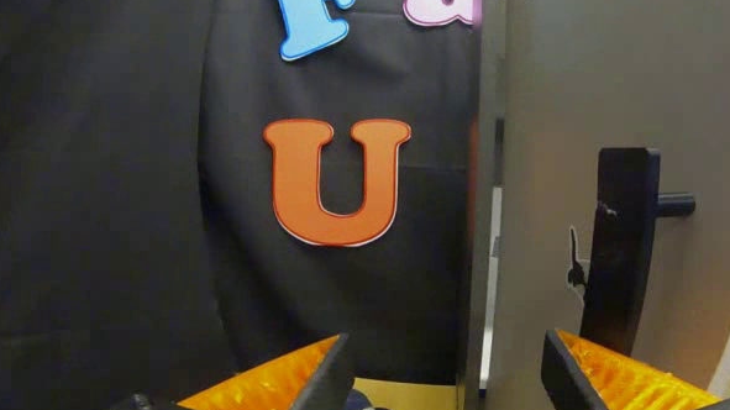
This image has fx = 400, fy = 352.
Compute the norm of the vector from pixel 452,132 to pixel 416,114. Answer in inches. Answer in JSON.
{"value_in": 3.7}

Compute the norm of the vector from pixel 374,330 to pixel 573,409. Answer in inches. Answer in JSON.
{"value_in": 35.7}

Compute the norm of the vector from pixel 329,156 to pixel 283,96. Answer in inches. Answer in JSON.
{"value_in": 7.7}

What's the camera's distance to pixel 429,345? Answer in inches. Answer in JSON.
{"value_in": 37.1}

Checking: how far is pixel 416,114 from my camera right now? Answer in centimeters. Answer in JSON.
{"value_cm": 84.9}

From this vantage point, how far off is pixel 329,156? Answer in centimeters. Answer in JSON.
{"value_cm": 89.3}

